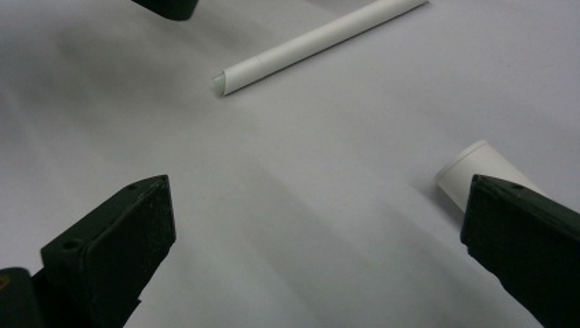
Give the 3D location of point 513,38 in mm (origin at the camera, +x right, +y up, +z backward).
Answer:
(125, 70, -165)

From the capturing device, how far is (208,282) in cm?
12.1

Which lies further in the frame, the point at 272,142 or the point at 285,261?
the point at 272,142

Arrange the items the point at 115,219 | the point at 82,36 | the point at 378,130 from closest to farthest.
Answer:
the point at 115,219
the point at 378,130
the point at 82,36

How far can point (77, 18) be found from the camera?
229 millimetres

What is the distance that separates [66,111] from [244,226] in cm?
14.0

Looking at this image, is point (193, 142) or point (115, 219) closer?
point (115, 219)

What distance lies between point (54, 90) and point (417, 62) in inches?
8.90

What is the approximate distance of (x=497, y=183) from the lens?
0.074 metres

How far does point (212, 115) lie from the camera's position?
0.164 metres

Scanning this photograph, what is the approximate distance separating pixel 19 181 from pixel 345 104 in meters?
0.179

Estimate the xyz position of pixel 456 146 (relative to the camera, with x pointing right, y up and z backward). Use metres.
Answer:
(0.077, 0.008, -0.138)

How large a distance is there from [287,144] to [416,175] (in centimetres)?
6.2

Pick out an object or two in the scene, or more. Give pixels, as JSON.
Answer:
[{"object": "short white tube", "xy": [472, 170]}]

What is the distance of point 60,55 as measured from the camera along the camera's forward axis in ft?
0.686

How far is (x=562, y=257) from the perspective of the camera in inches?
2.35

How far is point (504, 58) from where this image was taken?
6.27 inches

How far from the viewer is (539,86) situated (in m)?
0.148
